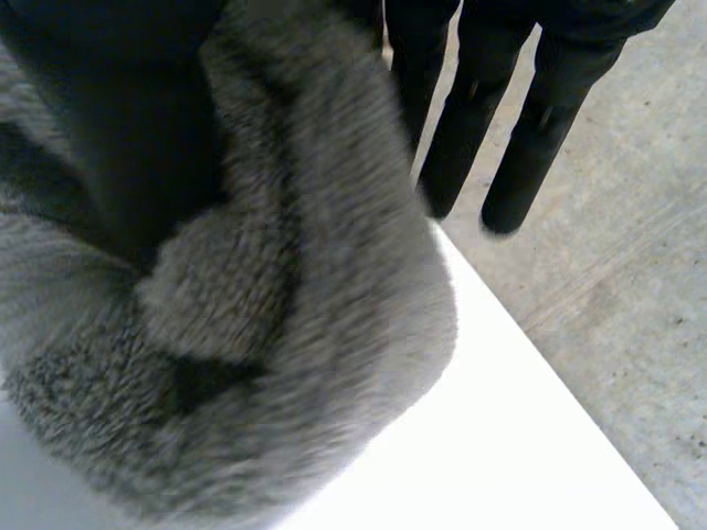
Pixel column 552, row 211 and pixel column 676, row 289: which one is nearer to the camera?
A) pixel column 552, row 211 B) pixel column 676, row 289
Answer: B
Find out if pixel column 579, row 210 is farther than 1 metre from the camera
A) No B) Yes
Answer: A
is pixel column 608, row 94 more distant from the lens than pixel column 639, row 377
A) No B) Yes
Answer: B
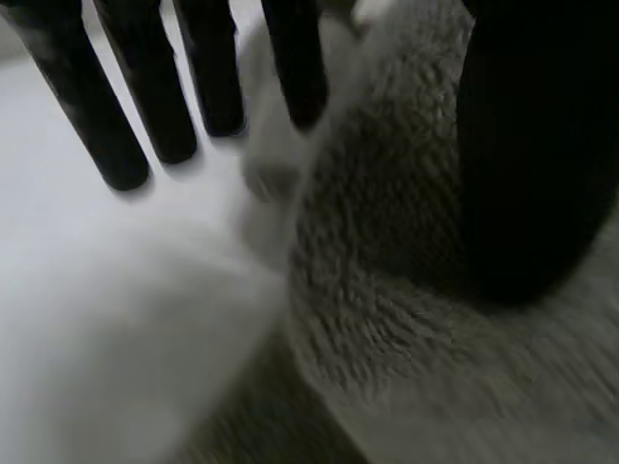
Pixel column 17, row 100 and pixel column 97, row 187: which one is nearer to the camera?
A) pixel column 97, row 187 B) pixel column 17, row 100
Answer: A
Find out if pixel column 88, row 199 is farther than 0.6 metres from the camera
A) No B) Yes
Answer: A
is pixel column 47, row 138 more distant from the lens than pixel column 40, row 88
A) Yes B) No
Answer: B
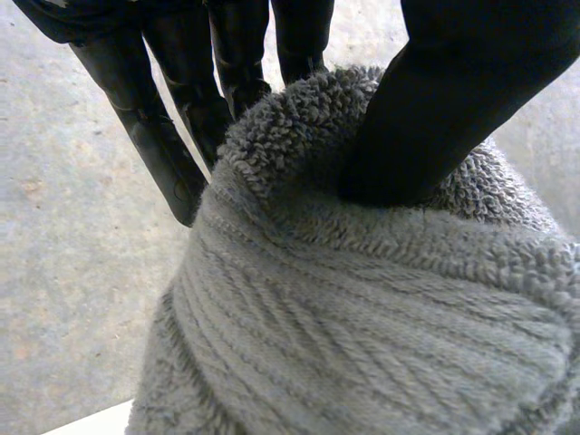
Pixel column 503, row 140 and pixel column 4, row 316: which one is nearer to the camera?
A) pixel column 503, row 140 B) pixel column 4, row 316
Answer: B
Find out if pixel column 63, row 411 is farther than 0.3 metres from the camera
A) Yes B) No
Answer: A
is pixel column 554, row 179 more distant from the lens than pixel column 73, row 62
A) No B) Yes
Answer: B
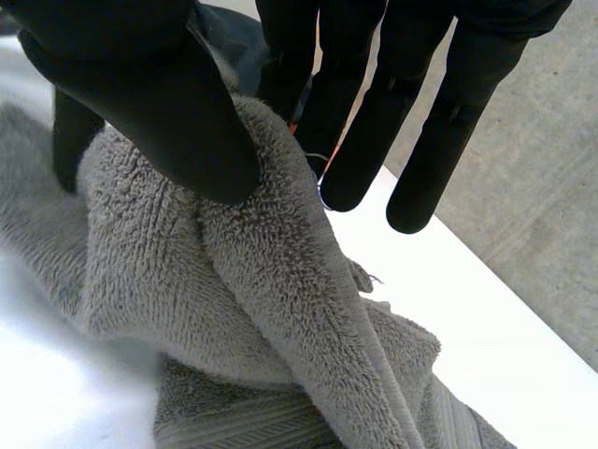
Pixel column 497, row 130 and pixel column 563, row 380: which one is nearer to the camera?
A) pixel column 497, row 130 B) pixel column 563, row 380
Answer: B
Find out if pixel column 477, row 381 is farther than 0.2 metres from the camera
A) Yes B) No
Answer: A
is pixel column 572, row 66 more distant from the lens than pixel column 449, row 349
A) Yes B) No
Answer: A
